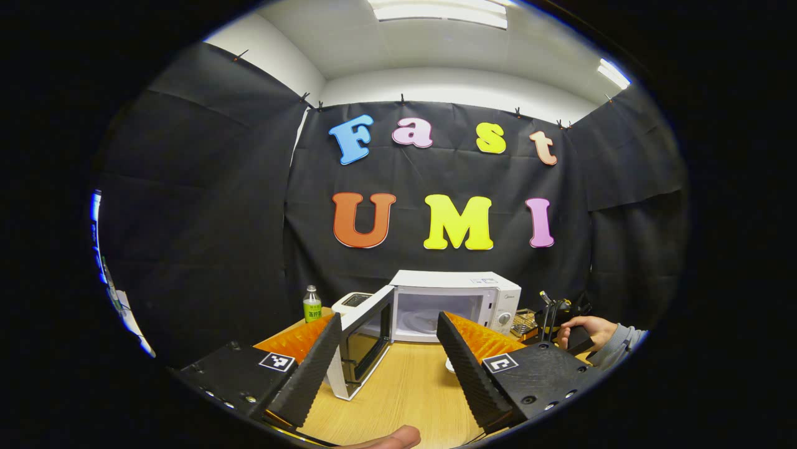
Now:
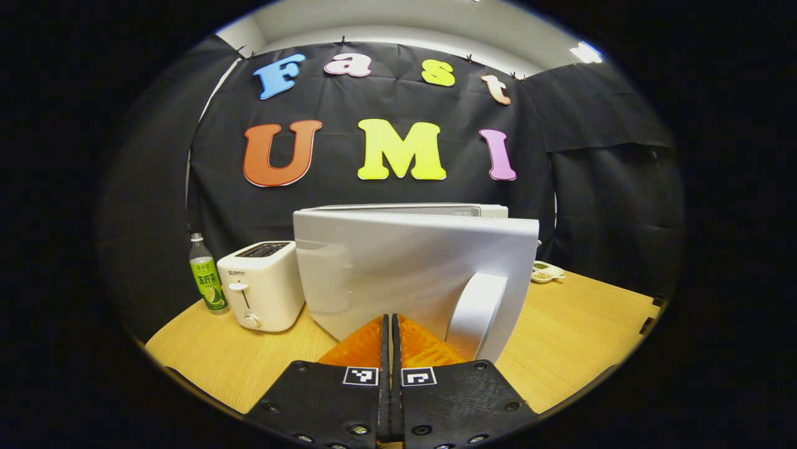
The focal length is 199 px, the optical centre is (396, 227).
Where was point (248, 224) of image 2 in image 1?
[336, 273]
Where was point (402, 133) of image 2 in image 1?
[460, 208]
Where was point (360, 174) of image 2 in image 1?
[425, 245]
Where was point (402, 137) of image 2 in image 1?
[460, 212]
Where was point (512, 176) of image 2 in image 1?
[549, 242]
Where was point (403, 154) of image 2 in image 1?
[459, 228]
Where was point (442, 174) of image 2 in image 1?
[490, 245]
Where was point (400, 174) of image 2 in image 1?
[456, 245]
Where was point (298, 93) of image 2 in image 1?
[373, 162]
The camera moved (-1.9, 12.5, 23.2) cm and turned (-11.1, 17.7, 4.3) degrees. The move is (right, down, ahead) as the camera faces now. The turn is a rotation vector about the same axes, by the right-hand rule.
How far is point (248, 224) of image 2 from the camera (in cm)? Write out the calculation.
In image 1: (336, 273)
Lens distortion: too large to triangulate
Depth by eye ≈ 59.3 cm
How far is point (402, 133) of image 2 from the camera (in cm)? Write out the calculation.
In image 1: (460, 208)
Lens distortion: too large to triangulate
Depth by eye ≈ 72.2 cm
